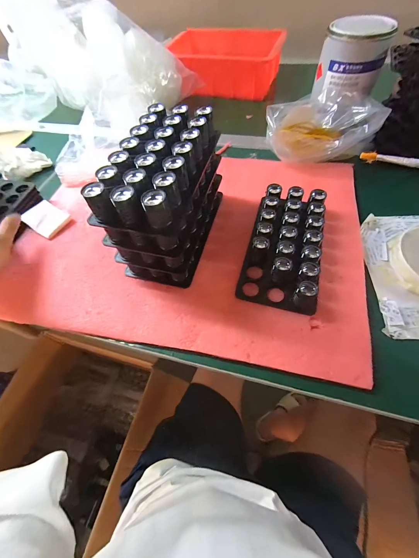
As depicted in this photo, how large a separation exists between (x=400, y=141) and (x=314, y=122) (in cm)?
14.7

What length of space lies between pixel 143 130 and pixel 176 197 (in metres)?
0.107

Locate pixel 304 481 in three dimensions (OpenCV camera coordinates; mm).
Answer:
(196, 419, 483)

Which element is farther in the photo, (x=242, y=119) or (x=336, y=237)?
(x=242, y=119)

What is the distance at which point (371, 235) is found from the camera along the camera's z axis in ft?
1.150

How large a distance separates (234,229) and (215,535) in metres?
0.357

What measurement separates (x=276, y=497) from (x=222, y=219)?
1.428ft

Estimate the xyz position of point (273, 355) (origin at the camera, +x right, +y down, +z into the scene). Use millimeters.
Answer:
(72, 87, 266)

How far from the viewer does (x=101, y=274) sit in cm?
34.1

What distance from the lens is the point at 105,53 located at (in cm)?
47.7

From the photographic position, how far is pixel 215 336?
0.281 meters

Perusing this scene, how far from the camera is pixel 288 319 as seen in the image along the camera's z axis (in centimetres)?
28.6

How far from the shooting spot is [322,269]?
0.318 m

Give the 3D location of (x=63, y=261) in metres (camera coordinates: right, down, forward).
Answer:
(-0.224, -0.027, 0.359)

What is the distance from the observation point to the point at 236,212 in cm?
38.7

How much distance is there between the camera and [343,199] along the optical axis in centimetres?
38.0

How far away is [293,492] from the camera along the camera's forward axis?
0.479 m

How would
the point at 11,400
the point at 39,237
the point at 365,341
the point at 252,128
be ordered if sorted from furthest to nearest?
the point at 11,400, the point at 252,128, the point at 39,237, the point at 365,341

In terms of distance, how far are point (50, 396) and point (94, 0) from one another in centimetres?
105.5

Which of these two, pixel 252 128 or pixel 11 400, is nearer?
pixel 252 128

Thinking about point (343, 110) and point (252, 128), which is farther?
point (252, 128)

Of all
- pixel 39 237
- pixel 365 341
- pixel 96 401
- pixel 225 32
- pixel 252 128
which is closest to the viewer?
pixel 365 341

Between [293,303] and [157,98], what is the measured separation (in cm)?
52.0
